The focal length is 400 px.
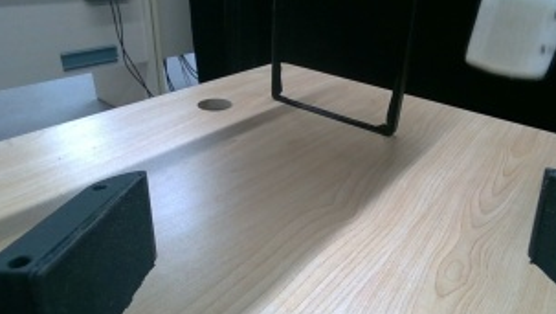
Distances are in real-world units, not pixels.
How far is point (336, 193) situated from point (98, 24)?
1.483 meters

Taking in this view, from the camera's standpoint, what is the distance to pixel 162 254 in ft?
1.084

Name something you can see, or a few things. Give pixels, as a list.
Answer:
- lifted jar (520,21)

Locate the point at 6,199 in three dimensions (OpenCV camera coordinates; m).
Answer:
(-0.262, 0.041, 0.396)

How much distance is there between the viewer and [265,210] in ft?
1.275

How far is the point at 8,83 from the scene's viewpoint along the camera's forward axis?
55.76 inches

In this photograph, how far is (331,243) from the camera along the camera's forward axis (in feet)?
1.139

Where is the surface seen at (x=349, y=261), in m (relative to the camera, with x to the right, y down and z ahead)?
(0.059, 0.086, 0.325)

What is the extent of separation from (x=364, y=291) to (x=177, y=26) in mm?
1748

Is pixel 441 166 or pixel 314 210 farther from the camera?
pixel 441 166

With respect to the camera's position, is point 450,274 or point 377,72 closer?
point 450,274

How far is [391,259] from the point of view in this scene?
1.079 feet

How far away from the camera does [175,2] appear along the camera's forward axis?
1.773 metres

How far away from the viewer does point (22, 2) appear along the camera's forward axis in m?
1.367

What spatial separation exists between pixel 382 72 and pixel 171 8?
1033 millimetres

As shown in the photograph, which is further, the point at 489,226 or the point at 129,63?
the point at 129,63

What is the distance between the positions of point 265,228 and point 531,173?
336 mm

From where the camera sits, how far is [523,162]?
490 mm
